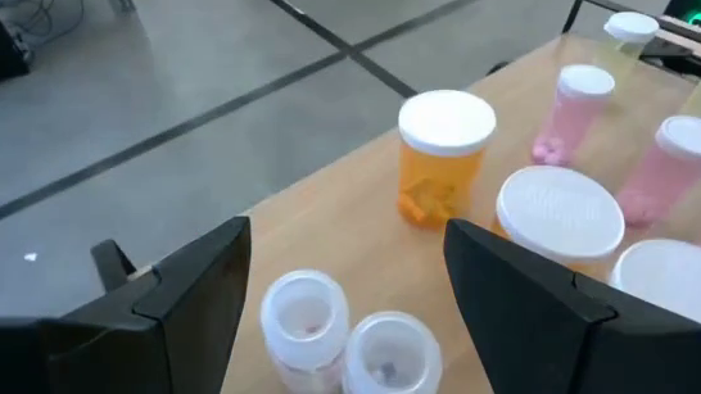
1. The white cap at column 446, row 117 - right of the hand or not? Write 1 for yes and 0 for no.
1
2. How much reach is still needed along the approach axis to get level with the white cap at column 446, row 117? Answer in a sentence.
The remaining forward travel before the fingers are even with the white cap at column 446, row 117 is 99 mm.
